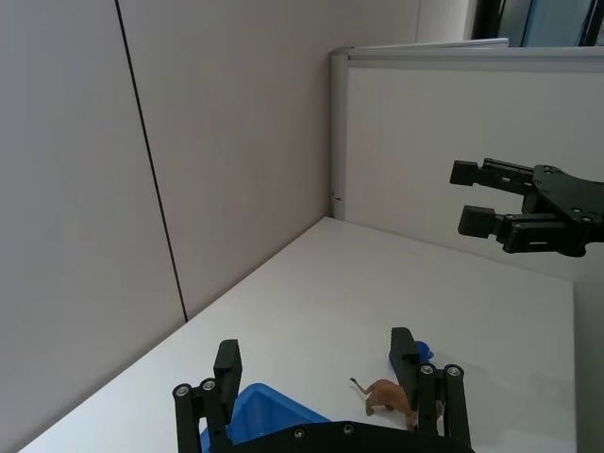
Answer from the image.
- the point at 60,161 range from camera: 0.367 metres
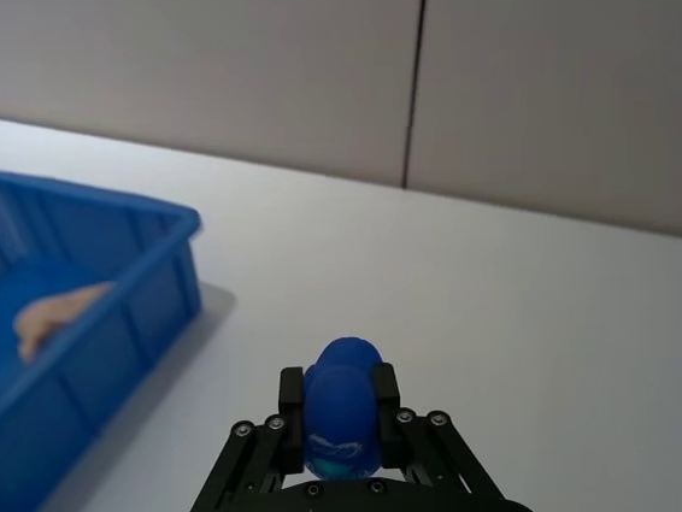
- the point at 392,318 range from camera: 0.317 metres
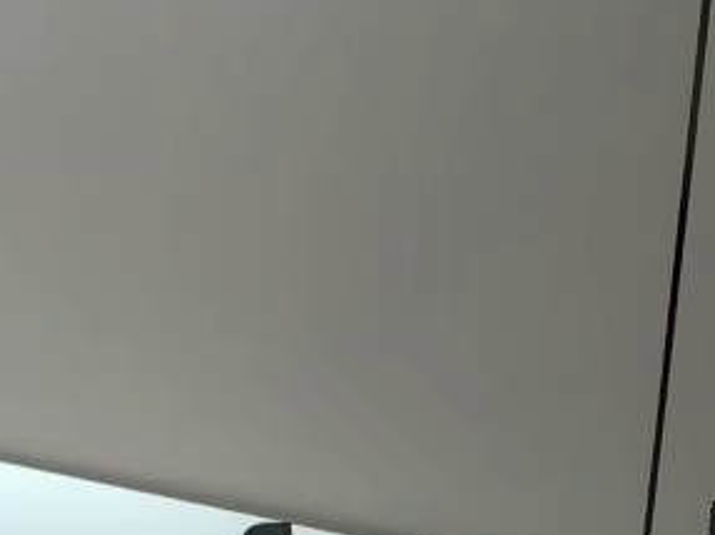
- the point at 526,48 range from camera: 0.485 metres
